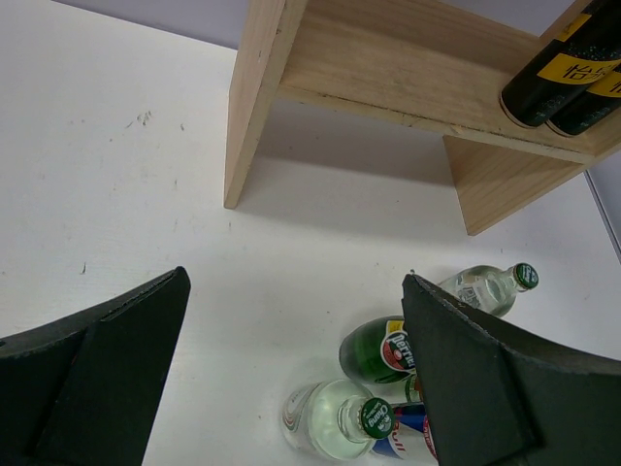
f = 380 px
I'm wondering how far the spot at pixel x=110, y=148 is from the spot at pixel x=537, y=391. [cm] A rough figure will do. About 51 cm
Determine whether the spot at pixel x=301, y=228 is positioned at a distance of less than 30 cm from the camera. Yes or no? No
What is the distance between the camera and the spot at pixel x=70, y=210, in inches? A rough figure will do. About 16 in
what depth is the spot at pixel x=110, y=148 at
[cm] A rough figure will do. About 46 cm
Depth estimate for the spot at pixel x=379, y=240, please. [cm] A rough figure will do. About 54 cm
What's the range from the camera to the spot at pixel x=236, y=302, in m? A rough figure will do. About 0.44 m
